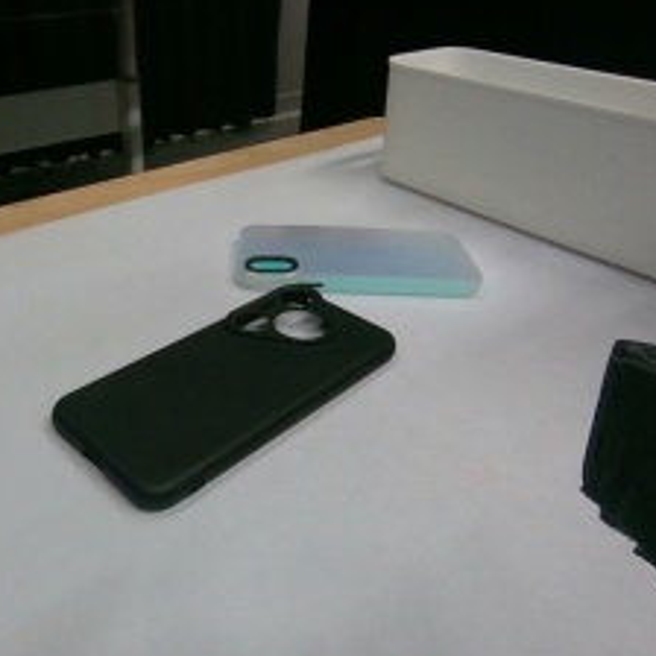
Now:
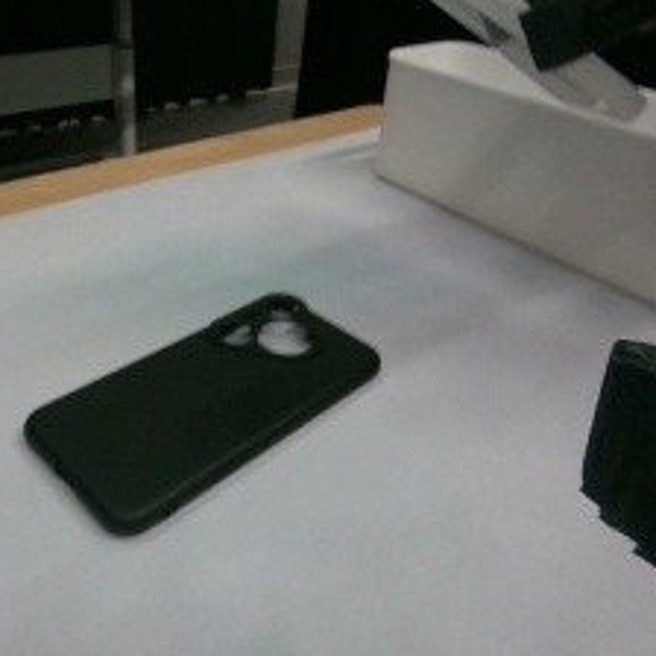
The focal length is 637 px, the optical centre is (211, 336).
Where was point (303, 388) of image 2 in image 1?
[321, 369]
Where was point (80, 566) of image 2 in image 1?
[111, 538]
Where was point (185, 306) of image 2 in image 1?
[202, 302]
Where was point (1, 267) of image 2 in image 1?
[22, 274]
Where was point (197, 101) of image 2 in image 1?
[203, 131]
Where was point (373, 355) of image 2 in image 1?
[388, 339]
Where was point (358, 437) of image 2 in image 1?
[377, 414]
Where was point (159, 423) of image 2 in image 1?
[182, 405]
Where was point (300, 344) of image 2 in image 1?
[316, 330]
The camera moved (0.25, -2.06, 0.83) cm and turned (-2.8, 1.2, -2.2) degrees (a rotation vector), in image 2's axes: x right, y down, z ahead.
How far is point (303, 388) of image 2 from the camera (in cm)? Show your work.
Match in image 1: (321, 369)
Lens distortion: small
With the camera's turn undone = (321, 369) rotated by (2.8, -1.2, 2.2) degrees = (306, 342)
Disparity in y = 342 - 388 = -46 px
Pixels from centre = 342 - 336 = 6 px
Depth = (focal length * move down - pixels from centre * move ahead) / disparity = (637 * (-2.06) - 6 * 0.83) / (-46) = (-1312.22 - 4.98) / (-46) = -1317.2 / (-46) = 28.6 cm
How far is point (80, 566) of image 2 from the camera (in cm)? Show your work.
Match in image 1: (111, 538)
Lens distortion: small
With the camera's turn undone = (111, 538) rotated by (2.8, -1.2, 2.2) degrees = (92, 501)
Disparity in y = 501 - 566 = -65 px
Pixels from centre = 501 - 336 = 165 px
Depth = (focal length * move down - pixels from centre * move ahead) / disparity = (637 * (-2.06) - 165 * 0.83) / (-65) = (-1312.22 - 136.95) / (-65) = -1449.17 / (-65) = 22.3 cm
